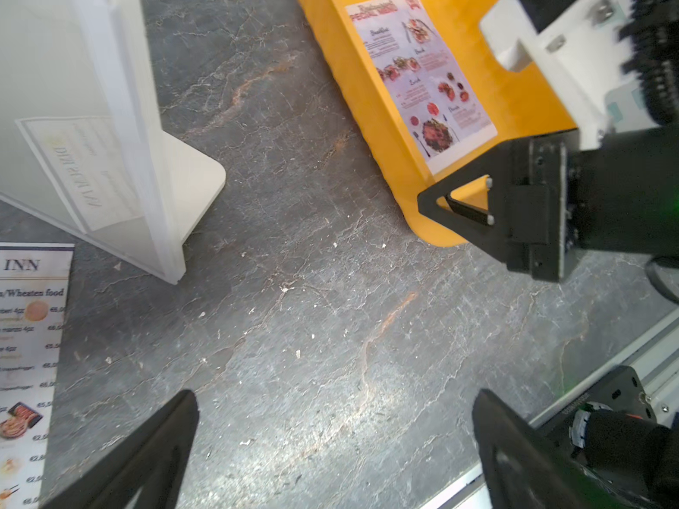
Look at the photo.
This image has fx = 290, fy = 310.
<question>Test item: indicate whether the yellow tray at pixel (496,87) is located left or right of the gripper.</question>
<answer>Right</answer>
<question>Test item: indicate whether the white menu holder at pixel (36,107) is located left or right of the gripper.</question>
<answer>Left</answer>
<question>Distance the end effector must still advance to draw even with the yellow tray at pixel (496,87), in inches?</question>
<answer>14 inches</answer>
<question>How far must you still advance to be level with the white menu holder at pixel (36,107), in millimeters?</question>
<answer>66 millimeters</answer>
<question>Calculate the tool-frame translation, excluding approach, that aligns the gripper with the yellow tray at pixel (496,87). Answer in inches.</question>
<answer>8 inches to the right; 3 inches up</answer>
